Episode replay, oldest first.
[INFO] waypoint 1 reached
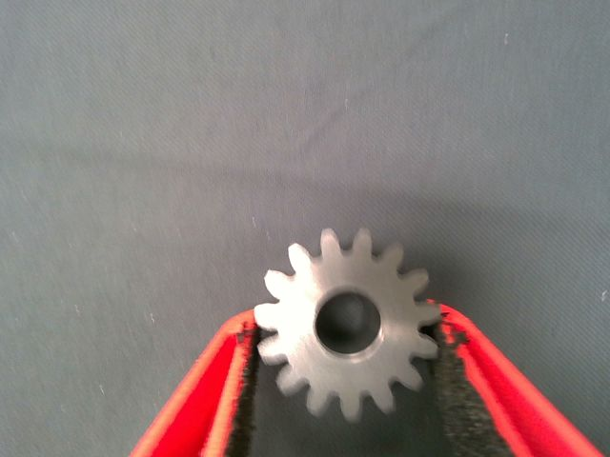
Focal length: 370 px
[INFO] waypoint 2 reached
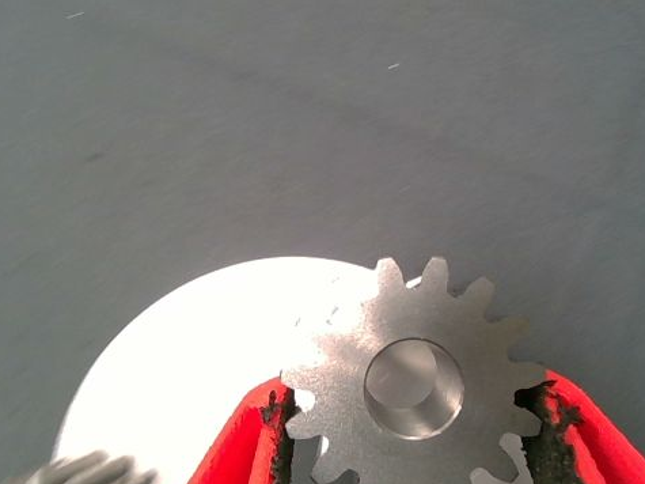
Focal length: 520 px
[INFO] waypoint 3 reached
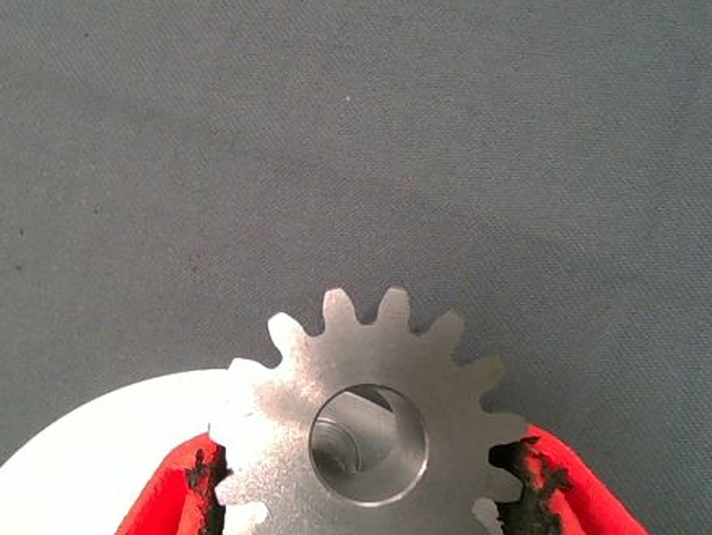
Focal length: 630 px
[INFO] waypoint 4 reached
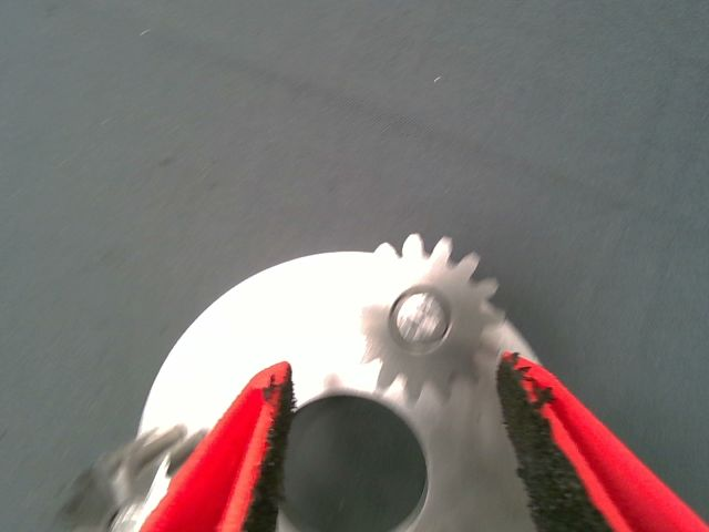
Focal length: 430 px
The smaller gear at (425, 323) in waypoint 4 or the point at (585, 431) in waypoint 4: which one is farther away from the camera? smaller gear at (425, 323) in waypoint 4
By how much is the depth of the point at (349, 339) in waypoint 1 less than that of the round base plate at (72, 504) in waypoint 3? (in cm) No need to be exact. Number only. 4
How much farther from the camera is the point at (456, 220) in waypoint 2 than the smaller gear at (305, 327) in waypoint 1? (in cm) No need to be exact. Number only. 8
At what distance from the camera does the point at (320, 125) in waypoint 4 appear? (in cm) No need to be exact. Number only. 15
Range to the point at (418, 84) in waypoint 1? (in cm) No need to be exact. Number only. 11
